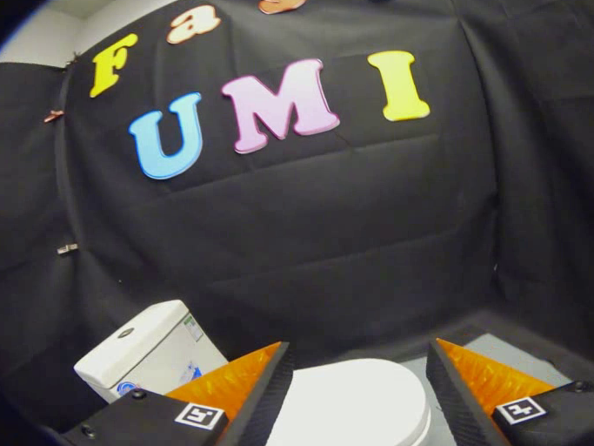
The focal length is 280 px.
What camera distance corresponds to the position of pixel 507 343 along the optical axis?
0.79 m

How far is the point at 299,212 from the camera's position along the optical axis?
0.90 m

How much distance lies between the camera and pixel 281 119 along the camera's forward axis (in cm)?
85.9

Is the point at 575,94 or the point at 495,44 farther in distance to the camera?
the point at 495,44

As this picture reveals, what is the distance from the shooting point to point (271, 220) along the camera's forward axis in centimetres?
91.4

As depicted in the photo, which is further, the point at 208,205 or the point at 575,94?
the point at 208,205

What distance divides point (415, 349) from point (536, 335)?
502 millimetres

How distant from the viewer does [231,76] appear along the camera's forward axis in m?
0.88

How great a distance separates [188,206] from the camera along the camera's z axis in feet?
3.11

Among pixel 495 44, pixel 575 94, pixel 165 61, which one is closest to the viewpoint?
pixel 575 94

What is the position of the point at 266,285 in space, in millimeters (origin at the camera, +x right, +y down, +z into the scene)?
(-111, 243, 965)

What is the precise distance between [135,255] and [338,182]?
0.87 meters

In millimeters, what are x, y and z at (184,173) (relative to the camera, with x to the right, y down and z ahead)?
(-401, -193, 938)

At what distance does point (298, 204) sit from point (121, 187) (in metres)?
0.74

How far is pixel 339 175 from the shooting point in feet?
2.80

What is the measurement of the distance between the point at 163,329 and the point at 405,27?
125.4 cm

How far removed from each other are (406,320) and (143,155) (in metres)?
1.23

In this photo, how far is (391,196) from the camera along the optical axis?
0.85 metres

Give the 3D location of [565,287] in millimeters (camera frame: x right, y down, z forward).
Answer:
(835, 239, 581)

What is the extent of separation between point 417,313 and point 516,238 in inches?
18.98

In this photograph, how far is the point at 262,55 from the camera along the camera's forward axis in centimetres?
84.8

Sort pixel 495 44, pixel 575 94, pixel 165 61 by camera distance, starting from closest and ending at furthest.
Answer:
pixel 575 94
pixel 495 44
pixel 165 61

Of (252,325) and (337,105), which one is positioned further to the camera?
(252,325)
